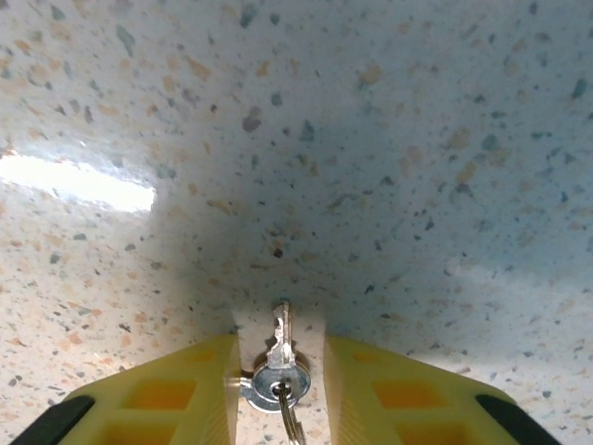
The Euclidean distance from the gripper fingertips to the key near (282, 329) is 0.9 cm.
